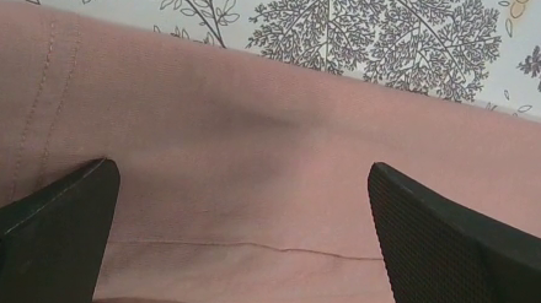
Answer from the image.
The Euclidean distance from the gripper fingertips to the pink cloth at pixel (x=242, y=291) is 0.065 metres.
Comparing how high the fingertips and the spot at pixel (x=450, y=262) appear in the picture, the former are higher.
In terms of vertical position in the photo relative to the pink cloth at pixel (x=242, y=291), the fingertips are further up.
